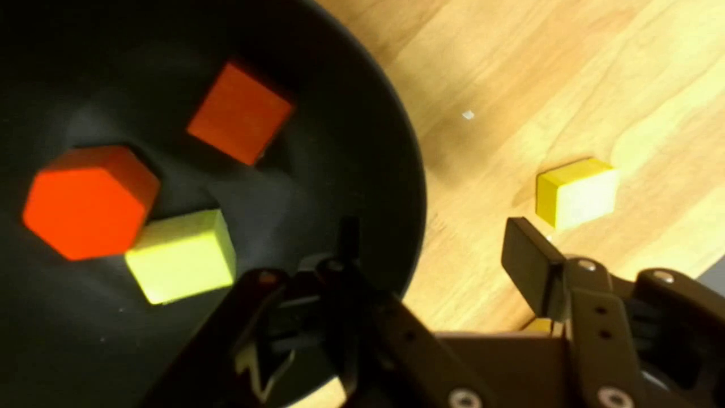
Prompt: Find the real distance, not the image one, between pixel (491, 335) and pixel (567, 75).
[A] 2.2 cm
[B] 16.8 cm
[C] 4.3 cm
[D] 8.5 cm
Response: [B] 16.8 cm

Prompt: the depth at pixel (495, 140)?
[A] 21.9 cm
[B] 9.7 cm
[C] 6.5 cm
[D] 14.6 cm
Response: [A] 21.9 cm

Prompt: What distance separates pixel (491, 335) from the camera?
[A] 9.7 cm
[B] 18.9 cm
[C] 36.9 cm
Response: [A] 9.7 cm

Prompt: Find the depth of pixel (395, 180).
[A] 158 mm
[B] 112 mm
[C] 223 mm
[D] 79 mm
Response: [A] 158 mm

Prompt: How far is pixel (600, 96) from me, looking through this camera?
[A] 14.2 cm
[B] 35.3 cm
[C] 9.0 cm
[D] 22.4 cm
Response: [D] 22.4 cm

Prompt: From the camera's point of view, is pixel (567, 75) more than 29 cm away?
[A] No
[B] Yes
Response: [A] No

